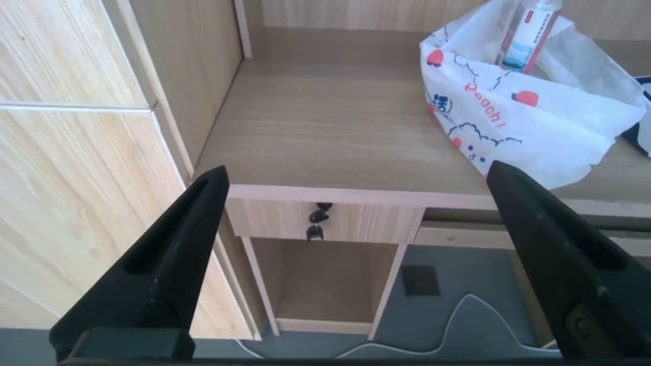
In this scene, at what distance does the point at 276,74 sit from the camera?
1.932ft

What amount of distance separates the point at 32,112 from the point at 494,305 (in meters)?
1.149

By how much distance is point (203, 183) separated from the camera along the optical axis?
4.60 inches

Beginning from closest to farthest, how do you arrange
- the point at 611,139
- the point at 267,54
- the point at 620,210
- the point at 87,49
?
the point at 87,49 < the point at 611,139 < the point at 620,210 < the point at 267,54

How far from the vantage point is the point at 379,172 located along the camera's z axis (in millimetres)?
445

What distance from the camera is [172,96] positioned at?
0.372 meters

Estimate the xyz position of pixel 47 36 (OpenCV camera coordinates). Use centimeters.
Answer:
(-24.4, -13.9, 29.4)

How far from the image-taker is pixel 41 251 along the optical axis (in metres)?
0.574

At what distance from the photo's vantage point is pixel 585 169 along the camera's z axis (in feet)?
1.319

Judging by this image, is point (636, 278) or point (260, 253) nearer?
point (636, 278)

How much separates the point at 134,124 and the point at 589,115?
1.658 ft

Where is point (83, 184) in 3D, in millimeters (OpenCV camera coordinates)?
(-316, -12, 439)

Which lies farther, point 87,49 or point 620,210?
point 620,210

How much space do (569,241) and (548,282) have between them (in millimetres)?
13

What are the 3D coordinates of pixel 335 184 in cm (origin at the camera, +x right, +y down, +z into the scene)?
(1.4, -1.1, 43.0)

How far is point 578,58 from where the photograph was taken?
0.516m

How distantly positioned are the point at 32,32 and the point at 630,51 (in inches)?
38.77

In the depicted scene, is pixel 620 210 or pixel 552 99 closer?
pixel 552 99

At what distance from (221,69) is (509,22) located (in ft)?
1.485

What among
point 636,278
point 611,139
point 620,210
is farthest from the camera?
point 620,210

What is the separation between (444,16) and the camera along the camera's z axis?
674 millimetres

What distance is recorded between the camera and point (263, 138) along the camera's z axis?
483 mm

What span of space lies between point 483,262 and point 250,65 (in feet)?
3.113
